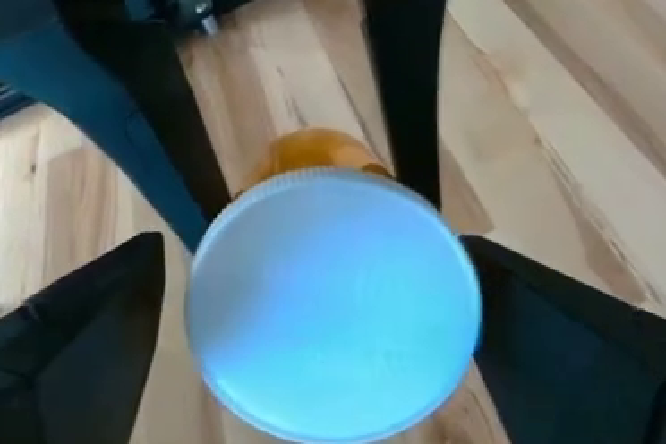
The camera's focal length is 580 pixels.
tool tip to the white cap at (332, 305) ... 23 mm
